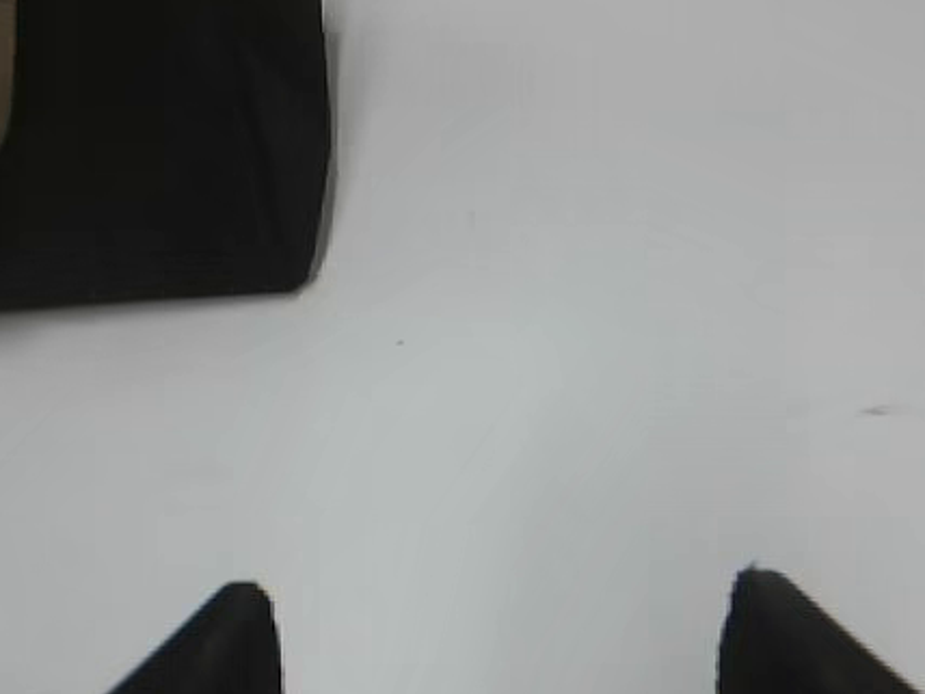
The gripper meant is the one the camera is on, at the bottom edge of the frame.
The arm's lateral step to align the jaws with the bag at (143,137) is 0.115 m left.
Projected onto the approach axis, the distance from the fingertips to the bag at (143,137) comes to 0.270 m.
